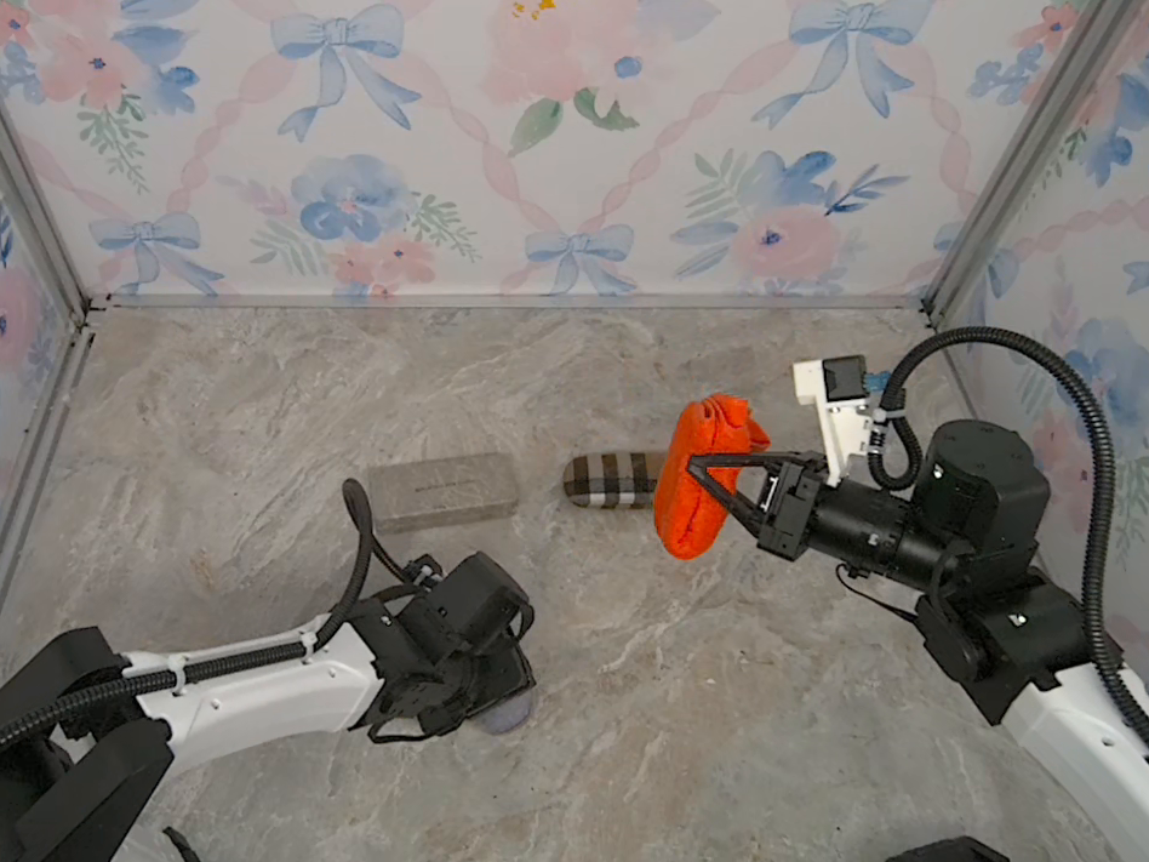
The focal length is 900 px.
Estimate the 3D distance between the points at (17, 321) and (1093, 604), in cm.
112.4
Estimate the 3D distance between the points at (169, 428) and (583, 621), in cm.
54.2
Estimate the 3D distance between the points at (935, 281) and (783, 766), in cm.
72.5
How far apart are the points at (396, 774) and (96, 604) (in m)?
0.37
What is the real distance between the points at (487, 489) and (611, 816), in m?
0.35
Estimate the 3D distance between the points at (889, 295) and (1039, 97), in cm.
32.4
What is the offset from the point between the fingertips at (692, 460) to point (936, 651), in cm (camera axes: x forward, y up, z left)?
-13.9, -11.1, -11.7
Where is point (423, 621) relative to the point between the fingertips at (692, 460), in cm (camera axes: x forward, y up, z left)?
-2.3, -12.0, 21.0
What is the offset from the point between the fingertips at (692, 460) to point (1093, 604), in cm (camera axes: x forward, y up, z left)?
-19.7, -6.7, -17.5
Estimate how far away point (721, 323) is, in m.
1.22
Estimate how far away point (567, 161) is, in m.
1.11
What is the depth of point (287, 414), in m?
1.12
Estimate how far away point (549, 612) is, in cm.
95.1
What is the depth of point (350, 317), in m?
1.22
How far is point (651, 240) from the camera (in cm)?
119.3
